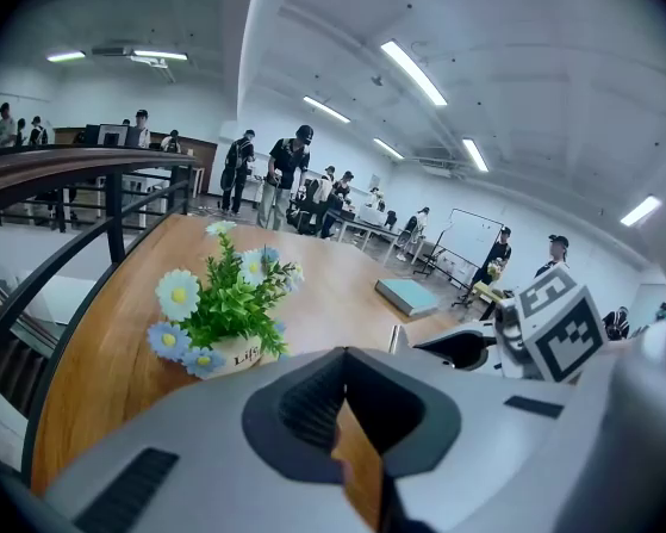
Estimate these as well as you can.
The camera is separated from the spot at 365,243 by 3.54 meters.
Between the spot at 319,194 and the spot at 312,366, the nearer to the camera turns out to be the spot at 312,366.
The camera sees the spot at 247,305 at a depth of 0.17 meters.
